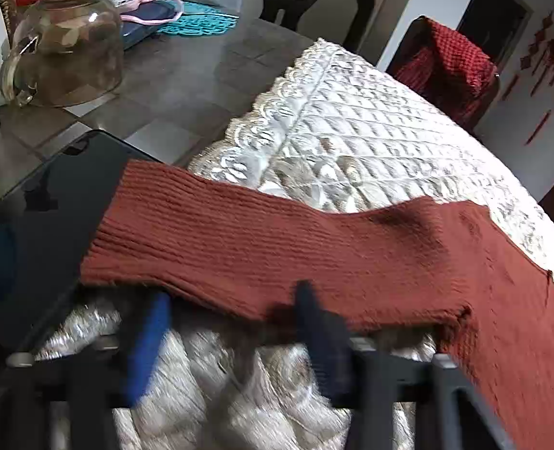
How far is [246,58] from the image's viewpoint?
1.034 feet

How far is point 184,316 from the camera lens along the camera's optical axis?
119 mm

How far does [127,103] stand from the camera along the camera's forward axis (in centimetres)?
19.6

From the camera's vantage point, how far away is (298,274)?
14.7 centimetres

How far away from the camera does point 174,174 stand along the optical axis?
0.15 meters

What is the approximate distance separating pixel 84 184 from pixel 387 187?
22.4 centimetres

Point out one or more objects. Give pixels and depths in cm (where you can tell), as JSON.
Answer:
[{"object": "upturned glass jug", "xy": [67, 51]}, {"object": "black tablet", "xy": [33, 234], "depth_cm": 10.3}]

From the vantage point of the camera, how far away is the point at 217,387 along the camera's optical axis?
107 millimetres

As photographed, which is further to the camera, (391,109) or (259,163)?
(391,109)

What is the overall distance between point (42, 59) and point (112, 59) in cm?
6.2

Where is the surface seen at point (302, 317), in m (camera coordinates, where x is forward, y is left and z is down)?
(0.105, -0.010, 0.034)

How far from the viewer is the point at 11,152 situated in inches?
5.14

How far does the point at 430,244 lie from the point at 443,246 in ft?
0.04

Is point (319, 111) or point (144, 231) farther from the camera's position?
point (319, 111)

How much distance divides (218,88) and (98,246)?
19.2 centimetres

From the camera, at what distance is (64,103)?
17.0cm

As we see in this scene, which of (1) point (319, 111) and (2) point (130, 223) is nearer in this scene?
(2) point (130, 223)

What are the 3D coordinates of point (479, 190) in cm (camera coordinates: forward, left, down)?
(34.2, -28.6, -4.2)
